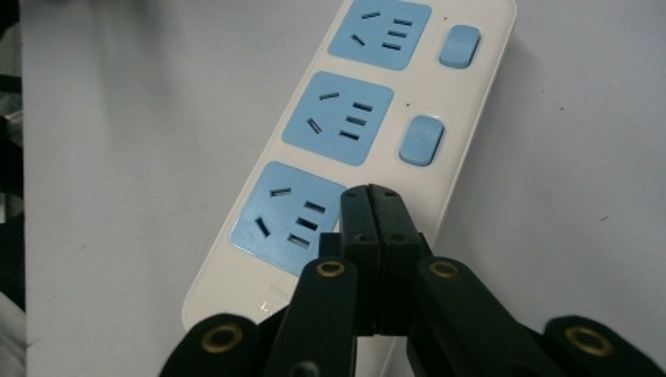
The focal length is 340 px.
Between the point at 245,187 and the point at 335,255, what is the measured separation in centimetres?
6.0

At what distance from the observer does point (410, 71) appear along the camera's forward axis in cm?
12.9

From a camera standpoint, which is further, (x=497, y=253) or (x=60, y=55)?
(x=60, y=55)

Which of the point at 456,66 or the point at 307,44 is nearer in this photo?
the point at 456,66

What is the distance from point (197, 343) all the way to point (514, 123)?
0.473ft

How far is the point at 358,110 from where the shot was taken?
0.418 feet

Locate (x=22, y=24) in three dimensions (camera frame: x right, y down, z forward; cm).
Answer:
(-22.3, -11.8, 24.5)

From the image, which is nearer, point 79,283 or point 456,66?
point 456,66

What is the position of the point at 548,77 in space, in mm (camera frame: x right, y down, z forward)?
(95, -49, 149)

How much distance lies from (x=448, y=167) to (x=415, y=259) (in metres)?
0.05

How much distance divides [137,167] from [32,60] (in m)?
0.13

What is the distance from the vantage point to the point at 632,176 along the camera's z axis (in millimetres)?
127

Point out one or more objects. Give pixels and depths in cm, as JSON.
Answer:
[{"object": "power strip switch", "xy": [459, 46], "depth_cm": 12.7}]

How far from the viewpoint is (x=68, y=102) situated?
20.7 cm

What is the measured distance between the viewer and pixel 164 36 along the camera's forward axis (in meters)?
0.21

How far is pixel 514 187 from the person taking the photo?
0.14m

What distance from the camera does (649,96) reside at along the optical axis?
0.449ft

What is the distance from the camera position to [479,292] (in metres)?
0.06
